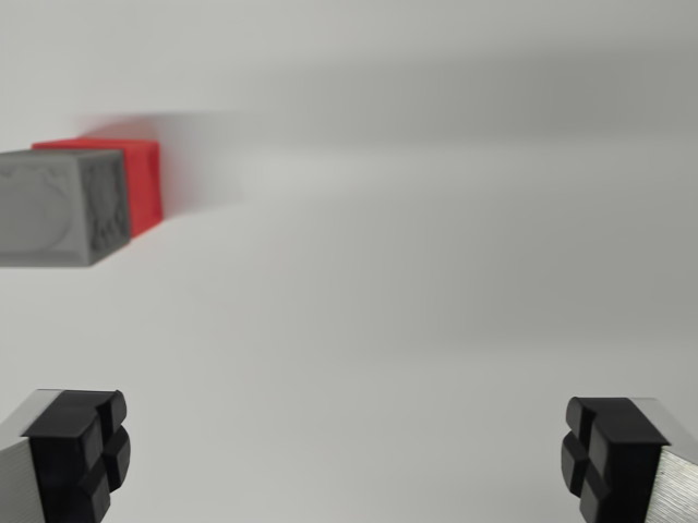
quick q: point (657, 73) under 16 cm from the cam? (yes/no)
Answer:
No.
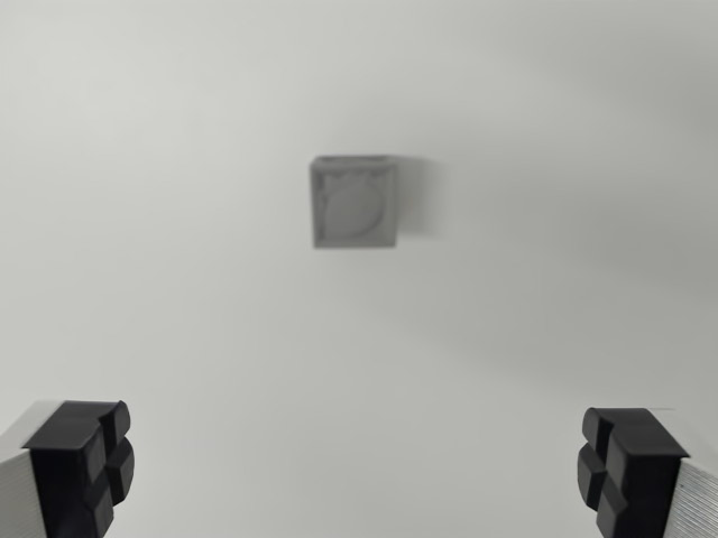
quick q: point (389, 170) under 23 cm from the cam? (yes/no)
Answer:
No.
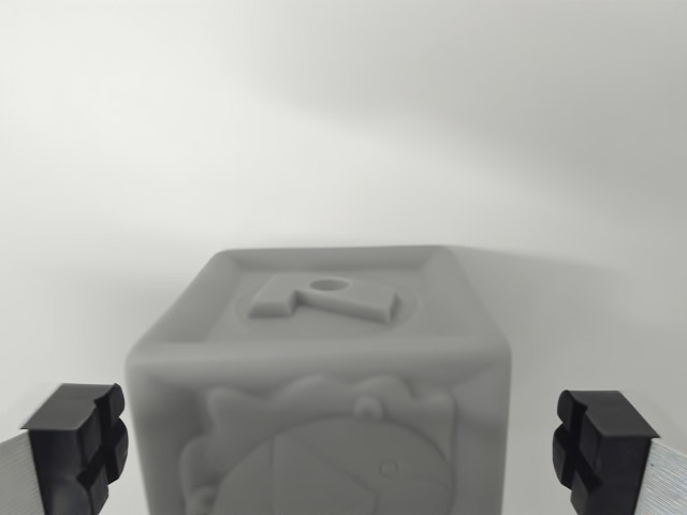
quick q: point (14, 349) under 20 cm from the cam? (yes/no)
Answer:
Yes.
